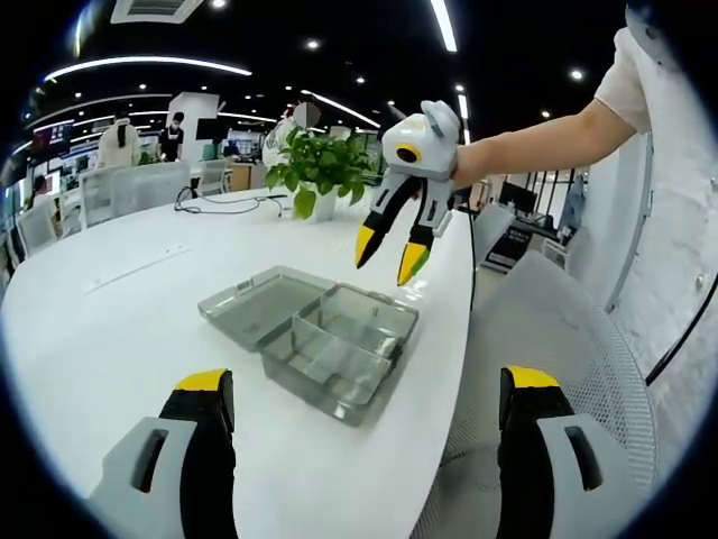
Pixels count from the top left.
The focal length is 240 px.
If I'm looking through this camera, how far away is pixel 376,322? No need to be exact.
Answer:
About 31 centimeters.
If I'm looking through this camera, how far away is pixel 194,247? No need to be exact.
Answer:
About 43 centimeters.
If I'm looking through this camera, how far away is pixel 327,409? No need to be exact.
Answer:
About 19 centimeters.
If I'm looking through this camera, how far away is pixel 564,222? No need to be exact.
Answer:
About 201 centimeters.
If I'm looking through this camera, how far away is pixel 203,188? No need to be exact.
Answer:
About 217 centimeters.
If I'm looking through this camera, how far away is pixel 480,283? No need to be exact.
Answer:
About 223 centimeters.
